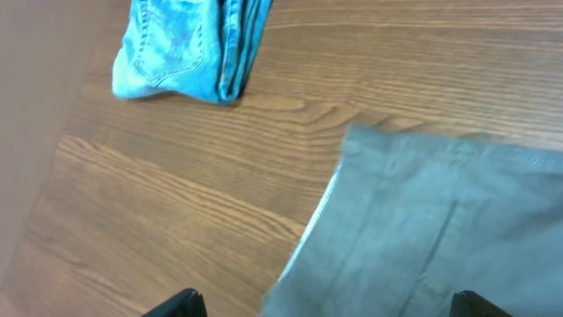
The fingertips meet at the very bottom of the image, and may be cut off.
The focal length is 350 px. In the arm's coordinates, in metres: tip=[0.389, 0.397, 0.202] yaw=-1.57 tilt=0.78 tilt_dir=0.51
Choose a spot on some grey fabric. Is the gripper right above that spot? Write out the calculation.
Grey fabric: pixel (527, 225)
Spot straight below the gripper: (437, 279)
Offset right in the image ≈ 0.063 m
Offset up in the image ≈ 0.037 m
Image right, in the arm's axes = (cos(yaw), sin(yaw)) = (cos(-1.57), sin(-1.57)) = (0.001, -1.000)
Image up, in the arm's axes = (-sin(yaw), cos(yaw)) = (1.000, 0.001)
Move = offset right · image right + offset up · image up = 0.063 · (0.001, -1.000) + 0.037 · (1.000, 0.001) = (0.037, -0.063) m
New position = tip + move = (0.389, 0.397) + (0.037, -0.063) = (0.426, 0.334) m
Length of the move = √(0.037² + (-0.063)²) = 0.073 m
Lined up (within 0.02 m)? 0.073 ≥ 0.02, so no
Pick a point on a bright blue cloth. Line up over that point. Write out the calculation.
Bright blue cloth: pixel (193, 34)
Spot straight below the gripper: (437, 279)
Offset right in the image ≈ -0.258 m
Offset up in the image ≈ 0.273 m
Image right, in the arm's axes = (cos(yaw), sin(yaw)) = (cos(-1.57), sin(-1.57)) = (0.001, -1.000)
Image up, in the arm's axes = (-sin(yaw), cos(yaw)) = (1.000, 0.001)
Move = offset right · image right + offset up · image up = -0.258 · (0.001, -1.000) + 0.273 · (1.000, 0.001) = (0.273, 0.258) m
New position = tip + move = (0.389, 0.397) + (0.273, 0.258) = (0.662, 0.655) m
Length of the move = √(0.273² + 0.258²) = 0.376 m
Lined up already (within 0.02 m)? 0.376 ≥ 0.02, so no
